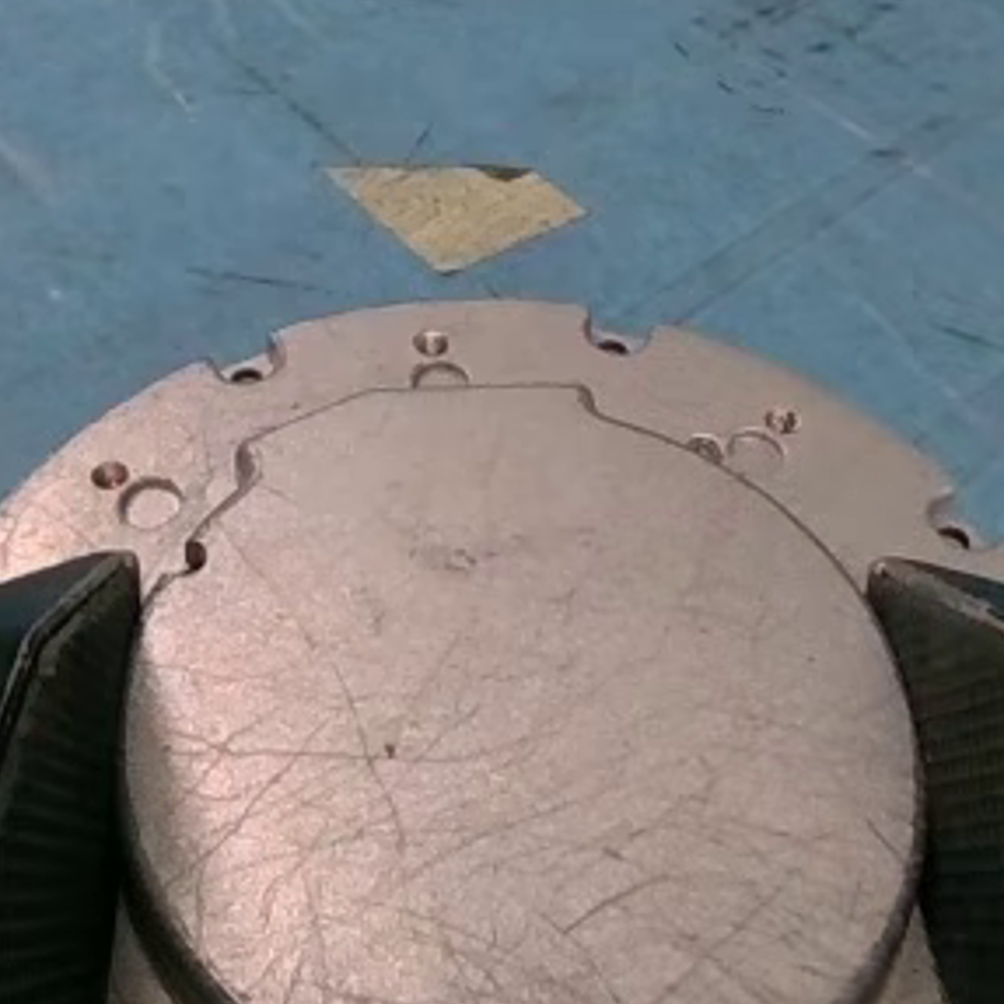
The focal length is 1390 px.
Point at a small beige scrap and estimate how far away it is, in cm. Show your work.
Pixel: (460, 215)
Opposite edges: (376, 218), (575, 218)
Apparent span = 575 - 376 = 199 px
Physical span ~ 2.9 cm
Distance = focal length * physical span / apparent span = 1390 * 2.9 / 199 = 20.3 cm
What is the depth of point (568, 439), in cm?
11.0
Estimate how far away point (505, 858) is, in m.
0.086
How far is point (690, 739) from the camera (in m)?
0.092
